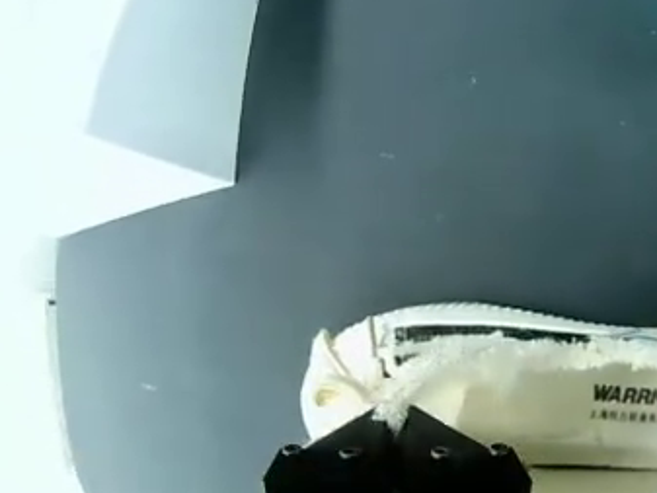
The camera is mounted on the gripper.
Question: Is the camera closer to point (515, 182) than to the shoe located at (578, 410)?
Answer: No

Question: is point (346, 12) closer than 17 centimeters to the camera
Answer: No

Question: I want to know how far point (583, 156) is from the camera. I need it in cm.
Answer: Somewhere near 20.1 centimeters.

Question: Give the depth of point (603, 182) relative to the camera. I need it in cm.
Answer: Close to 19.4 centimeters.

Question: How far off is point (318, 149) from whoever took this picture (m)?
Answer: 0.295 meters from the camera.

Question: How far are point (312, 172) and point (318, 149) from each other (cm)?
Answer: That's roughly 1.8 centimeters.

